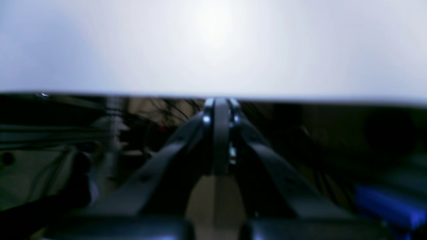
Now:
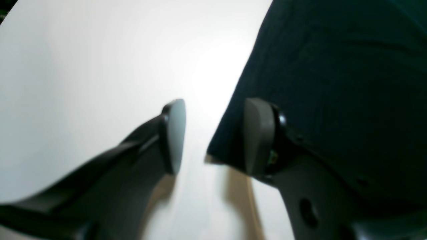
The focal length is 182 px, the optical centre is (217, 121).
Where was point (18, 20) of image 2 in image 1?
out of view
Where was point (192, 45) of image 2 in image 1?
out of view
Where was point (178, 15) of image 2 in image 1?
out of view
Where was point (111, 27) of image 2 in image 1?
out of view
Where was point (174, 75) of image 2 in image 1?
out of view
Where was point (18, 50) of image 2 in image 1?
out of view
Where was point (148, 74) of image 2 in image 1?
out of view
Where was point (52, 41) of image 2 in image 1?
out of view
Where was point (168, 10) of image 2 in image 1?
out of view
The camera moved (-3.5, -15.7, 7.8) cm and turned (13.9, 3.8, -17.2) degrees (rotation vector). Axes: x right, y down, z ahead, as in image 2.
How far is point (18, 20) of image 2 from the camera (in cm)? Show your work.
Same point in image 1: out of view, so can't triangulate
Depth ~ 16.6 cm
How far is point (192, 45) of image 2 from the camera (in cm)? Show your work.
Same point in image 1: out of view, so can't triangulate
Depth ~ 16.4 cm
